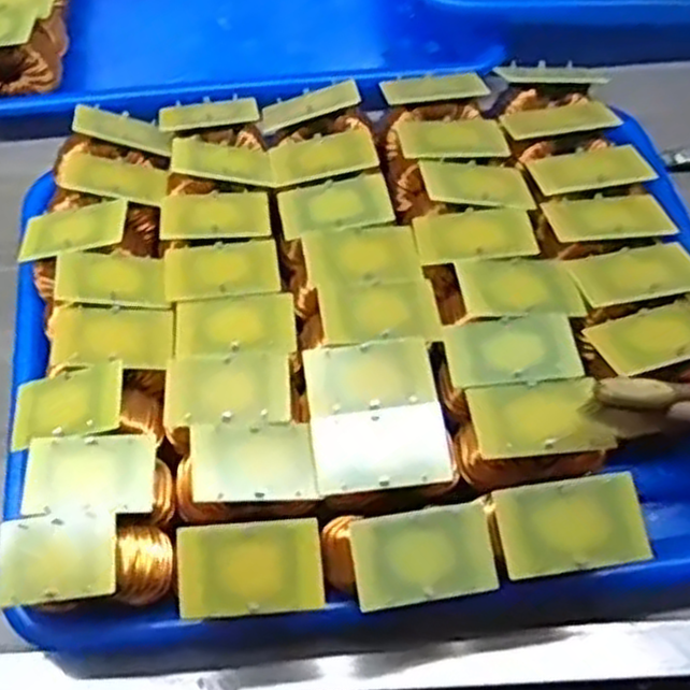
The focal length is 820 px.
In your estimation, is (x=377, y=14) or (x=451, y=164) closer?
(x=451, y=164)

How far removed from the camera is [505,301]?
357 millimetres

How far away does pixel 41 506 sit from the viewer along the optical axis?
0.303 m

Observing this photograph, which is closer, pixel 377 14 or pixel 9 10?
pixel 9 10

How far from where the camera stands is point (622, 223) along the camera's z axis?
1.235 ft

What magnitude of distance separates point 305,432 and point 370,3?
33.9 cm

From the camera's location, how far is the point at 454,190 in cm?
38.4

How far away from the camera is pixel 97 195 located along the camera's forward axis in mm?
369

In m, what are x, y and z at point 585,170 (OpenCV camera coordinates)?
(0.109, -0.083, 0.391)

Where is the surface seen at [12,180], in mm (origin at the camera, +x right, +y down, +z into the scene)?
(-193, -96, 445)

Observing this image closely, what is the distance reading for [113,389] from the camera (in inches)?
12.66

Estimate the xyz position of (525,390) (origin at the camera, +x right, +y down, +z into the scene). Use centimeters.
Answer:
(6.9, 1.6, 33.8)

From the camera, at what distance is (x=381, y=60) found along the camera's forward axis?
518mm

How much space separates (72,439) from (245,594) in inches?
3.55

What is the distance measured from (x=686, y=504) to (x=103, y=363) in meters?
0.253

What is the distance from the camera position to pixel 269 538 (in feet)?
0.985

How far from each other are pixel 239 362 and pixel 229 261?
0.053 metres

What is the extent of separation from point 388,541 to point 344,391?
62mm

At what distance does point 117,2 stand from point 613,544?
46.6 cm

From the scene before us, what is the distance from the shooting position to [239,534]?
30.0cm
